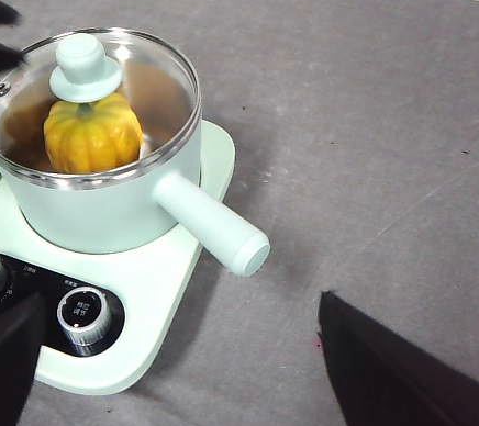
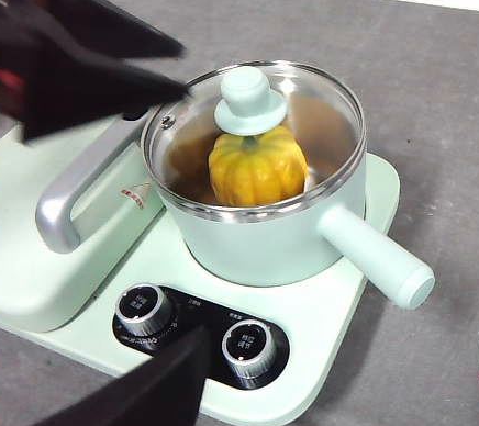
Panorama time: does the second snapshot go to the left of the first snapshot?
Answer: yes
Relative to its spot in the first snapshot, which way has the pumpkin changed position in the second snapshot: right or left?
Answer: right
